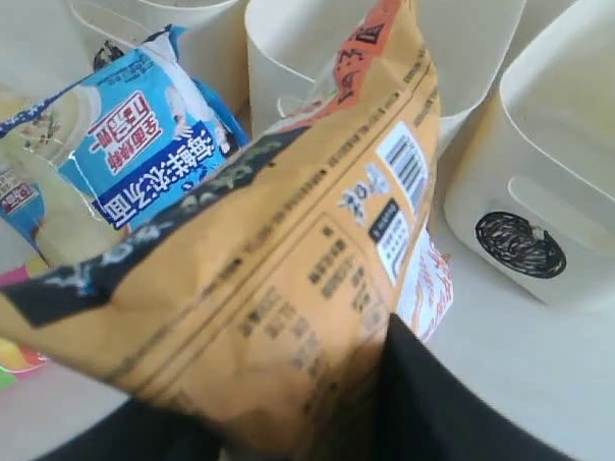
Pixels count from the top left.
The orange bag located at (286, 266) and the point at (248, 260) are 7mm apart.
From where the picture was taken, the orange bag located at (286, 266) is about 77mm away.
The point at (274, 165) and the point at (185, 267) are 28mm apart.
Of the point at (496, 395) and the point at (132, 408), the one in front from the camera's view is the point at (132, 408).
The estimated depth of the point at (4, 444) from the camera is 333mm.
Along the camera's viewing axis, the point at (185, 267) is 68mm out.
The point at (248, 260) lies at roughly 74mm from the camera.
